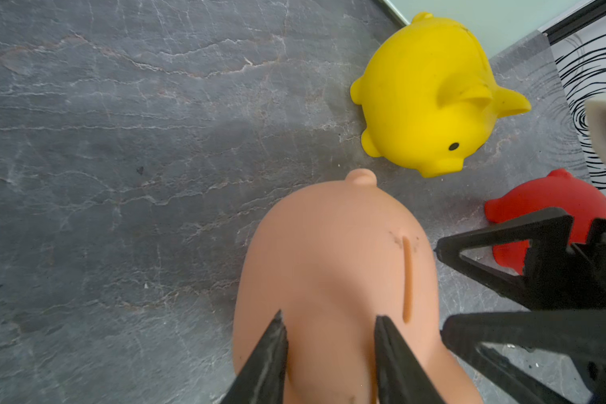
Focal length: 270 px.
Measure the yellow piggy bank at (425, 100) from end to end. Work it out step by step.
Physical size: about 10.7 cm
Endpoints: (379, 48), (471, 153)
Size in pixels = sqrt((471 - 379)^2 + (153 - 48)^2) = 140 px
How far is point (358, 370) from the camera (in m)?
0.086
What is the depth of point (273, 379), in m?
0.071
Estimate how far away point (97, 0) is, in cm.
16.9
